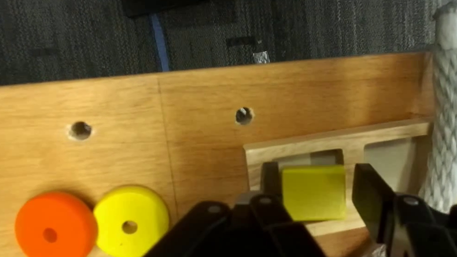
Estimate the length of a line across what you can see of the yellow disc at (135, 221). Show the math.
Actual span ≈ 3.4 cm
Endpoints: (97, 225), (169, 218)
Span in pixels = √((169 - 97)² + (225 - 218)²) = 72 px
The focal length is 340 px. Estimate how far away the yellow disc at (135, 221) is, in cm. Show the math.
Depth = focal length · actual span / span in pixels = 340 · 3.4 / 72 = 16.1 cm
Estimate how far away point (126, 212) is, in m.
0.166
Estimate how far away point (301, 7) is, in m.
1.033
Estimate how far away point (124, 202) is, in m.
0.165
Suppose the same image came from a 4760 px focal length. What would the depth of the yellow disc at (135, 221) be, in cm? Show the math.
Depth = focal length · actual span / span in pixels = 4760 · 3.4 / 72 = 224.8 cm
